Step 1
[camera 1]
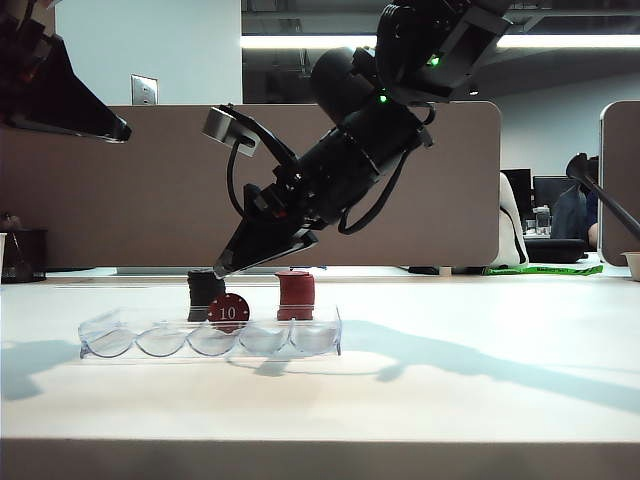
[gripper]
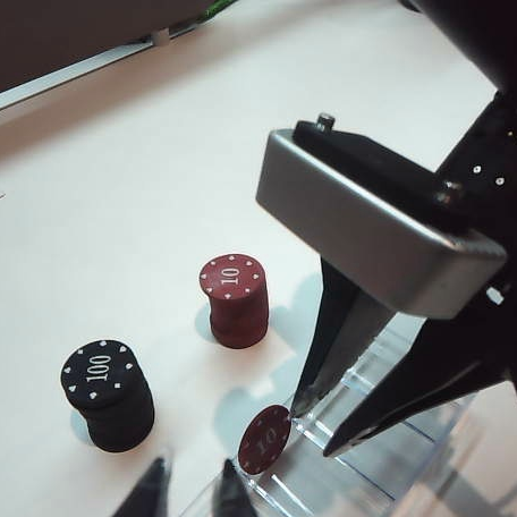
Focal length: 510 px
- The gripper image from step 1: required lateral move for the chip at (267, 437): Right
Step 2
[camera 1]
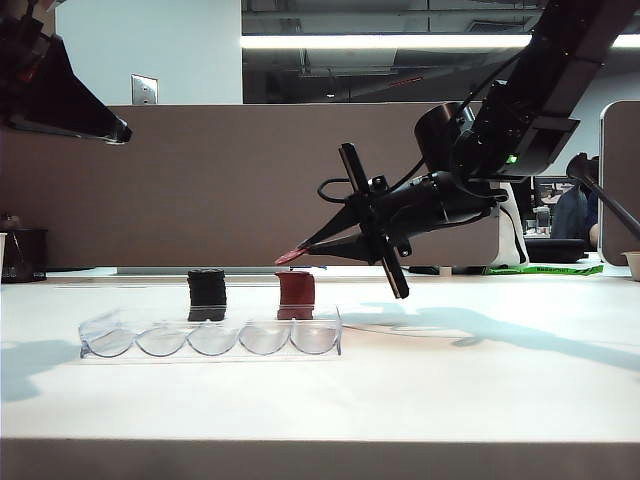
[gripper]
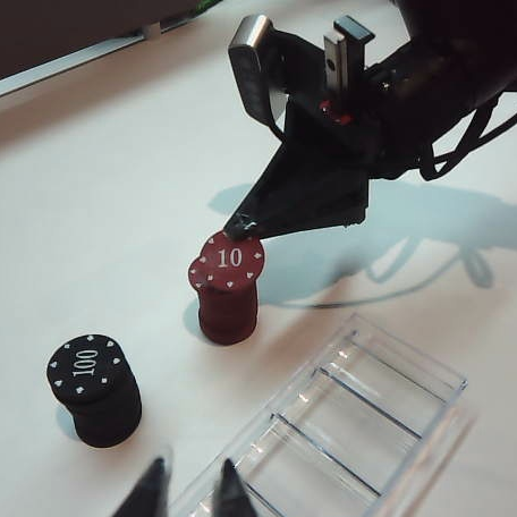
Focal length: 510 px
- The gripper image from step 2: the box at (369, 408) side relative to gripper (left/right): Right
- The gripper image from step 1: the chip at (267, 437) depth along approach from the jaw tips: 12.9 centimeters
